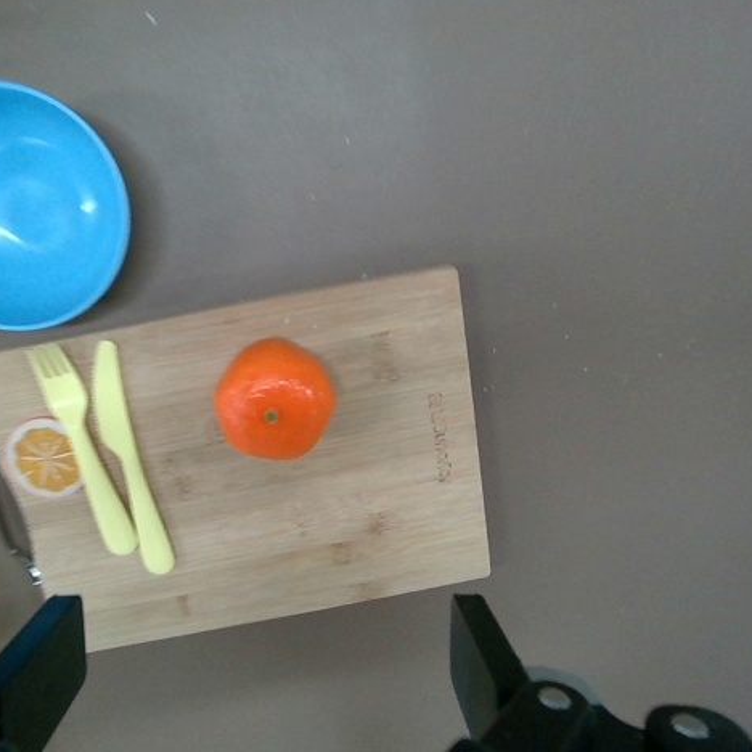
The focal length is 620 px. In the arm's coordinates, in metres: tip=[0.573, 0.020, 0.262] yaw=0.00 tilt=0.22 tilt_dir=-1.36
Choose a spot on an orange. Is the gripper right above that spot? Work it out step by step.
Orange: at (273, 394)
Going straight down, the gripper lands at: (273, 372)
Gap right in the picture ≈ 0.000 m
Gap up in the picture ≈ -0.012 m
Picture right, in the arm's axes = (cos(yaw), sin(yaw)) = (cos(0.00), sin(0.00)) = (1.000, 0.000)
Picture up, in the arm's axes = (-sin(yaw), cos(yaw)) = (0.000, 1.000)
Move = gap right * picture right + gap up * picture up = 0.000 * (1.000, 0.000) + (-0.012) * (0.000, 1.000) = (0.000, -0.012) m
New position = tip + move = (0.573, 0.020) + (0.000, -0.012) = (0.573, 0.008) m
Length of the move = sqrt(0.000^2 + (-0.012)^2) = 0.012 m
Lined up (within 0.02 m)? 0.012 < 0.02, so yes
